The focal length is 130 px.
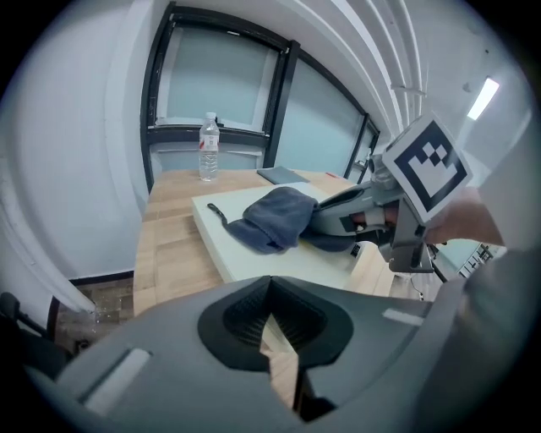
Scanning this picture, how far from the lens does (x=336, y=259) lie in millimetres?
150

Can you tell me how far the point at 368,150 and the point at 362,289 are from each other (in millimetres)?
3150

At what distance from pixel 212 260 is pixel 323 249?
0.526 ft

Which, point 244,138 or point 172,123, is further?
point 244,138

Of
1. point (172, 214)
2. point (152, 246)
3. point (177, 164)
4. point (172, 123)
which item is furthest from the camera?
point (177, 164)

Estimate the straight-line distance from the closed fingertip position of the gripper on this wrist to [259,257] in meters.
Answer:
0.031

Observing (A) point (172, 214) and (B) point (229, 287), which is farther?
(A) point (172, 214)

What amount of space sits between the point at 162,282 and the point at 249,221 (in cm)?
14.5

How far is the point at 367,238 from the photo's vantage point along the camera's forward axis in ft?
0.518

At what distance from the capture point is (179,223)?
224 mm

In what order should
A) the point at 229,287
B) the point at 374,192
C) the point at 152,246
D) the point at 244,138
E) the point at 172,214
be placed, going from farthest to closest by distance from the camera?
the point at 244,138
the point at 172,214
the point at 152,246
the point at 374,192
the point at 229,287

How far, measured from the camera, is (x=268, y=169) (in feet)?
2.050

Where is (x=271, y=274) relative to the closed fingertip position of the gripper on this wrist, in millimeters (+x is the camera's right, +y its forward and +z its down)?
(-6, 16, 9)

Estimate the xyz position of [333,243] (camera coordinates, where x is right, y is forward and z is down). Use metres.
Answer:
(0.080, 0.150, 0.036)

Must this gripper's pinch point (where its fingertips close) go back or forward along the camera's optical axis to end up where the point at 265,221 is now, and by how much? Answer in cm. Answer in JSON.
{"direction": "forward", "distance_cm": 3.4}

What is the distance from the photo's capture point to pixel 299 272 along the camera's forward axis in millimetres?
126

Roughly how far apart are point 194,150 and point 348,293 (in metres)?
1.025

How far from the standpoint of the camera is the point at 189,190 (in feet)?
1.130

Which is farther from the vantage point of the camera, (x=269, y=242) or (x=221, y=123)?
(x=221, y=123)

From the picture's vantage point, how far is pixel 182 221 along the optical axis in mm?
233

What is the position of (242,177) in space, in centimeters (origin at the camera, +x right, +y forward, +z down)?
(-11.8, 52.0, -15.8)

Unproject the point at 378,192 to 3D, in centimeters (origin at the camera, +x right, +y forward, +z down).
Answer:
(10.9, 10.5, -2.2)

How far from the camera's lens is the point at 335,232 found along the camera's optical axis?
0.460 feet

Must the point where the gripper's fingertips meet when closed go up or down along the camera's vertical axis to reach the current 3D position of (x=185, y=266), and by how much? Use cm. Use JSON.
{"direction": "down", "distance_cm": 2.2}

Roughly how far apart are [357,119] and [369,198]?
2394mm

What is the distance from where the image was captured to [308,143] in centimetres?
125.5

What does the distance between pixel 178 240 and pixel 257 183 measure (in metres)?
0.352
